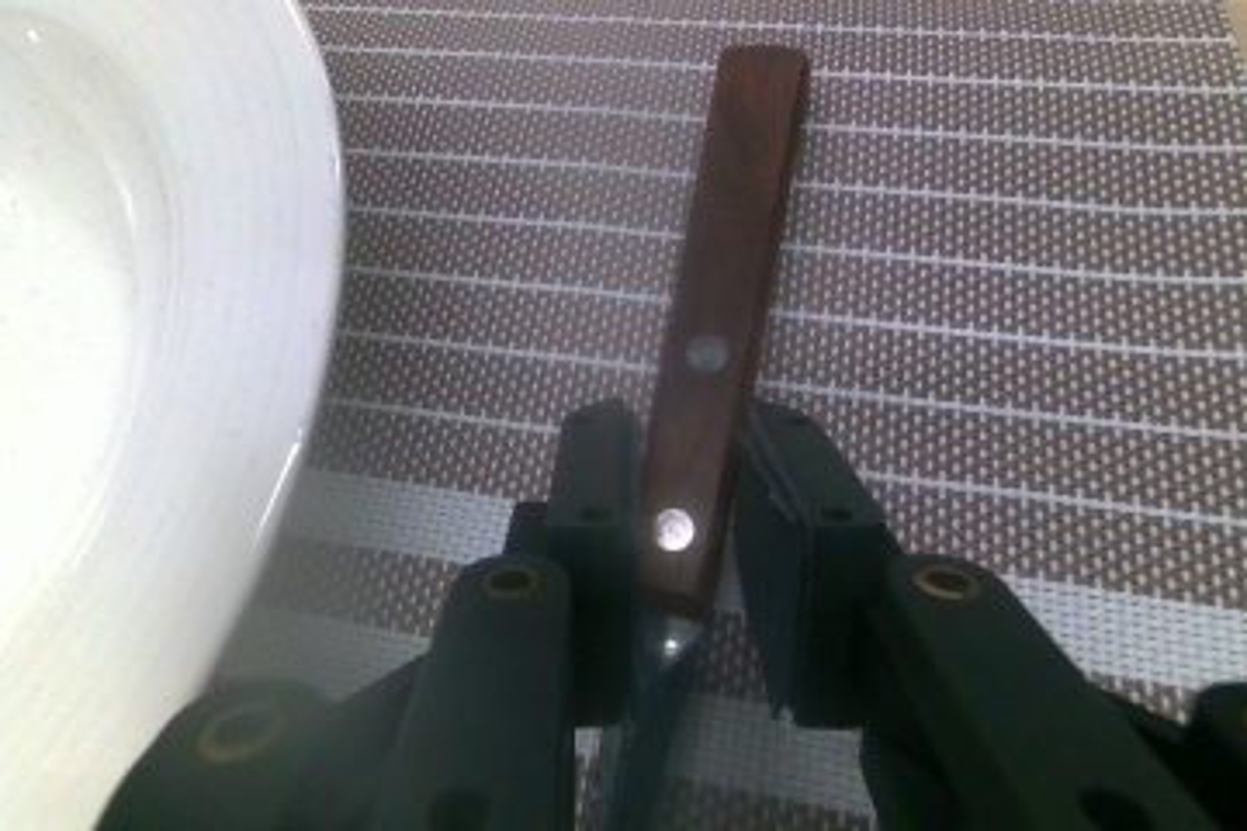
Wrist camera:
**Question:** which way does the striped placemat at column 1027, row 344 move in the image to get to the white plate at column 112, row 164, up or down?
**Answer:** Up

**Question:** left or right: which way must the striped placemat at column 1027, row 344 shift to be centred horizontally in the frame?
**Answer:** Left

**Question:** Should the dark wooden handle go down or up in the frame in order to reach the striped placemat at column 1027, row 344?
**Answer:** Down

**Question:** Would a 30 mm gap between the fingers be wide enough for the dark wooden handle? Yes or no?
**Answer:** Yes

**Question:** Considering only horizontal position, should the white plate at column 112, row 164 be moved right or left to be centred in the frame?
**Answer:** Right

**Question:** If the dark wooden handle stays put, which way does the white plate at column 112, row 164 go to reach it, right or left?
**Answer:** Right

